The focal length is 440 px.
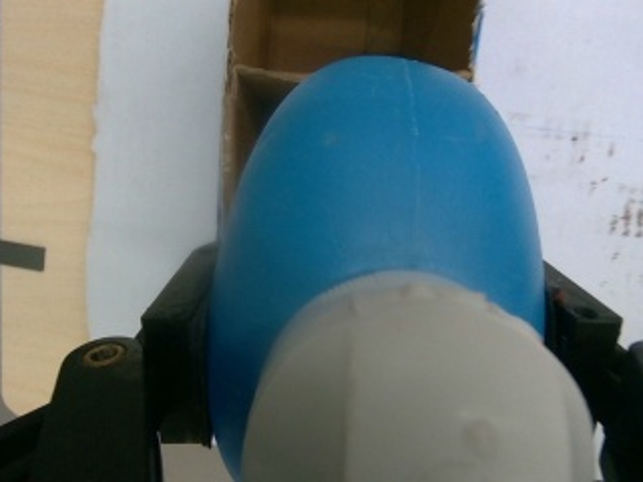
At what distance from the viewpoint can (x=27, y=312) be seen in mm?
374

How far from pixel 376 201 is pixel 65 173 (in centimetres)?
36.1

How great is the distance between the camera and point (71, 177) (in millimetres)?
354

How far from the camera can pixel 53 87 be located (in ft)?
1.121

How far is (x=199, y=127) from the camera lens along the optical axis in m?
0.340

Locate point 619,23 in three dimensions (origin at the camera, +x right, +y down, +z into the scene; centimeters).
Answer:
(22.7, -16.6, 33.2)

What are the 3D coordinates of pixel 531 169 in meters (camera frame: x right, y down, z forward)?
(0.167, -0.057, 0.348)

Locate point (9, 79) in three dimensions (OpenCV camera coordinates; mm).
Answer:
(-249, -129, 341)

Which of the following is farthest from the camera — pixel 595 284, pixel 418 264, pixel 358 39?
pixel 595 284

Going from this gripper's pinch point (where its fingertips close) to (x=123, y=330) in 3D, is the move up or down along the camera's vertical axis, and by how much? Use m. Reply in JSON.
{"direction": "down", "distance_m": 0.068}

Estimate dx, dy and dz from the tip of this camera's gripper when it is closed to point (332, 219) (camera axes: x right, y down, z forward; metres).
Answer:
(-0.006, -0.011, -0.043)

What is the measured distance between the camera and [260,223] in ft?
0.250

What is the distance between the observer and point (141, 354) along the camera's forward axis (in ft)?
0.227

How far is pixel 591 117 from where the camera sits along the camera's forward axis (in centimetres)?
34.3

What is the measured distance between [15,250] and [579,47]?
48.4 centimetres

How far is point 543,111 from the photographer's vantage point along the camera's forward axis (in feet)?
1.118

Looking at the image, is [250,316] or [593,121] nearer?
[250,316]

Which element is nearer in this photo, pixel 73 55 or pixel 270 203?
pixel 270 203

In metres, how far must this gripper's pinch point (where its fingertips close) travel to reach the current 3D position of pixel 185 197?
0.265

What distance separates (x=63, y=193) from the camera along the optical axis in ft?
1.169

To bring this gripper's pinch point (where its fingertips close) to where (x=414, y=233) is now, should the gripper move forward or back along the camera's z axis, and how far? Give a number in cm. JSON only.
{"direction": "back", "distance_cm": 4.4}

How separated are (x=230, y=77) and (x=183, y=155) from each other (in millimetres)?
184

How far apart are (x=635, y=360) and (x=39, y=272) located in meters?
0.418

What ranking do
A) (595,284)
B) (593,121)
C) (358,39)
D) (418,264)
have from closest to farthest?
(418,264) → (358,39) → (593,121) → (595,284)

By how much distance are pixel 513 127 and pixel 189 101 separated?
253mm
